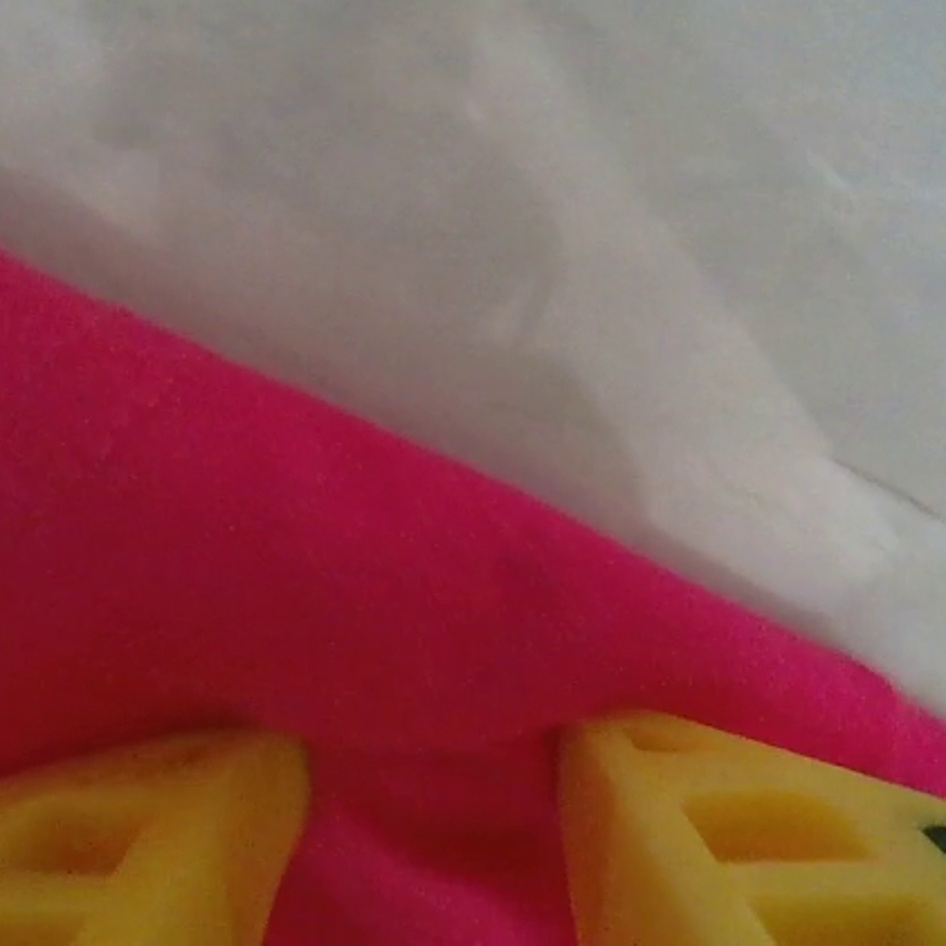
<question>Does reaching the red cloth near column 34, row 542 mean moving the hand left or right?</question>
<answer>left</answer>
